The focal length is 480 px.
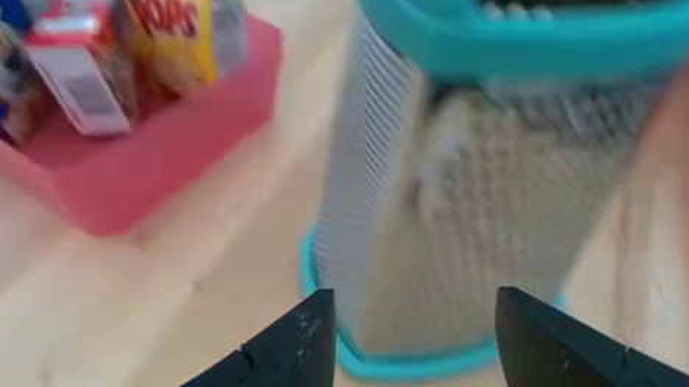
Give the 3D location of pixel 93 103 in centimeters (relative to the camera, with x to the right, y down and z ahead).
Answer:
(-17.0, -6.0, 33.4)

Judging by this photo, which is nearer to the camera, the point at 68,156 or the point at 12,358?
the point at 12,358

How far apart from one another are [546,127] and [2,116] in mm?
344

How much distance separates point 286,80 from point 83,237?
0.21 metres

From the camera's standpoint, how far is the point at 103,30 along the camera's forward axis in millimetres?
319

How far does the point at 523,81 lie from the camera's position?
5.37 inches

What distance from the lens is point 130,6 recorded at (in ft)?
1.11

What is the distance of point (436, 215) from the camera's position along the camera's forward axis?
0.18 metres

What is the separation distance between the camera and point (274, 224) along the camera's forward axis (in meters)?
0.32

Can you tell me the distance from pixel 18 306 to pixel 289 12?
1.203 ft

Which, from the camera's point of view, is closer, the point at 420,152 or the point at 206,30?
the point at 420,152

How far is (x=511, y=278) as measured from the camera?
0.21m

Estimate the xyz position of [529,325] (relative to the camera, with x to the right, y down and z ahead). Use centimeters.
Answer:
(3.4, 2.4, 8.4)

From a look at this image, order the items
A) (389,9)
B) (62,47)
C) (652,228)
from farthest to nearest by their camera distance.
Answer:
1. (652,228)
2. (62,47)
3. (389,9)

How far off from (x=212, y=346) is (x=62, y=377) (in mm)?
74

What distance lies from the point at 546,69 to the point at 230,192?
0.25 m

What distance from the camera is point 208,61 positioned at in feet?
1.11

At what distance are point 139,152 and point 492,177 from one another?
0.21 metres

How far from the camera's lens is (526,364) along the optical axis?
0.09m

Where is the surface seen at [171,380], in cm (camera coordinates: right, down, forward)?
(-8.9, 9.7, 24.5)

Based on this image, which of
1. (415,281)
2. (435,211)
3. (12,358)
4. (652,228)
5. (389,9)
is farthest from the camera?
(652,228)

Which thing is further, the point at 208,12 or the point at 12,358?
the point at 208,12

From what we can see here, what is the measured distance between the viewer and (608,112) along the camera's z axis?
152 mm
